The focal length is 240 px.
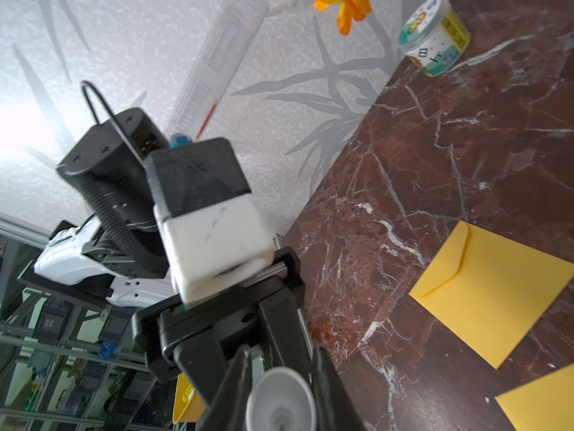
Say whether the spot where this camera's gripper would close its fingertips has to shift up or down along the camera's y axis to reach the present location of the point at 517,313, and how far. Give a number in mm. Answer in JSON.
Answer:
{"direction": "down", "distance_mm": 34}

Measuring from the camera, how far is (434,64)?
44.7cm

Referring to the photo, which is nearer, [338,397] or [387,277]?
[338,397]

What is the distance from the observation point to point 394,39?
2.025 feet

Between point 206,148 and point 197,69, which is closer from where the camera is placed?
point 206,148

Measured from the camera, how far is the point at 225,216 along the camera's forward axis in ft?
0.252

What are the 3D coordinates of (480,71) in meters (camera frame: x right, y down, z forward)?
(0.300, -0.208, 0.386)

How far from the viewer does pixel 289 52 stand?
586 millimetres

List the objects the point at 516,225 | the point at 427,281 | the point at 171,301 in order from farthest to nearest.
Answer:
the point at 427,281 → the point at 516,225 → the point at 171,301

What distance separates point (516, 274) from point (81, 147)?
0.385 meters

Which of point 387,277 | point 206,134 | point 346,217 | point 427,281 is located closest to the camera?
point 427,281

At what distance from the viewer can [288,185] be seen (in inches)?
28.40

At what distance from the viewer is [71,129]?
0.560 meters

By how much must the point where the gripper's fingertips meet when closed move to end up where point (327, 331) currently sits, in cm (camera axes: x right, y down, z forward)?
(7.1, 13.8, 33.1)

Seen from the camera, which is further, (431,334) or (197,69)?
(197,69)

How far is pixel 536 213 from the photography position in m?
0.256

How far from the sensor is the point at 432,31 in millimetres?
410

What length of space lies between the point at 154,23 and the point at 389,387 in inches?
29.23

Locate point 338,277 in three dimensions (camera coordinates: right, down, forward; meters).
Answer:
(0.096, 0.109, 0.459)

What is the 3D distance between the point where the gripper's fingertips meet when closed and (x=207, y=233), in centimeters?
5.5

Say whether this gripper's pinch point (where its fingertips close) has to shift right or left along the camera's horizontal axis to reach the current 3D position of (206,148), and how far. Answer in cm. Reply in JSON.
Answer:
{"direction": "left", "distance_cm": 2.7}

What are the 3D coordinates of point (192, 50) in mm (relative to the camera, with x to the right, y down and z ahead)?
(-216, -350, 545)

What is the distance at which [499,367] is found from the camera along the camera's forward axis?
0.229 m

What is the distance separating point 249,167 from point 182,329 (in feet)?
1.927

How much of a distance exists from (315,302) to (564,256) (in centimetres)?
34.7

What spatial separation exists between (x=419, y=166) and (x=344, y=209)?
16.6 cm

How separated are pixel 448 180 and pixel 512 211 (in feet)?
0.304
